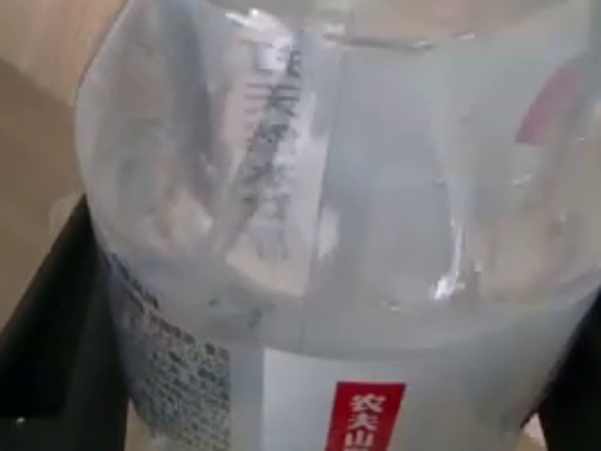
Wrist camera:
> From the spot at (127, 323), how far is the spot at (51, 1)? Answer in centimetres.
46.6 centimetres.
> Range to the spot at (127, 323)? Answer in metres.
0.089 metres.
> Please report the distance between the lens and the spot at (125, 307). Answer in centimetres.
8.8 centimetres.
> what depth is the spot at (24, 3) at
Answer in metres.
0.509 metres.
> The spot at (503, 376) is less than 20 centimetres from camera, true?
Yes.
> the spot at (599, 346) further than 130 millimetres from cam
No.
